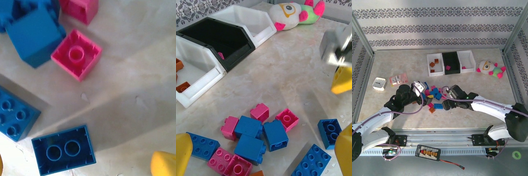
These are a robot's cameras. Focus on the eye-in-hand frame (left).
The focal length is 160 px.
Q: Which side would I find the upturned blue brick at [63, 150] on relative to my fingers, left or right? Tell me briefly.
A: Left!
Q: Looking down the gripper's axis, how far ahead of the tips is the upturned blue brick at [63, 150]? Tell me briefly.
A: It's 3.7 cm.
